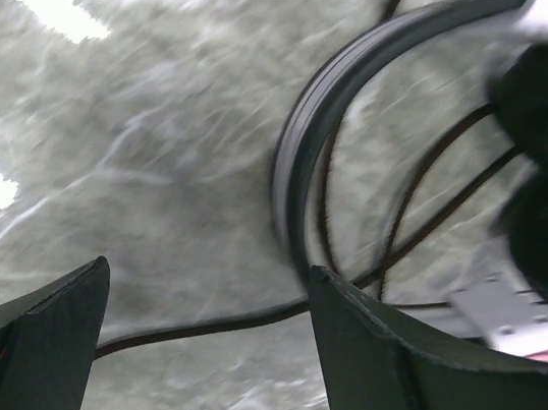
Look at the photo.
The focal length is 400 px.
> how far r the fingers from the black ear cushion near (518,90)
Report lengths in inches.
5.9
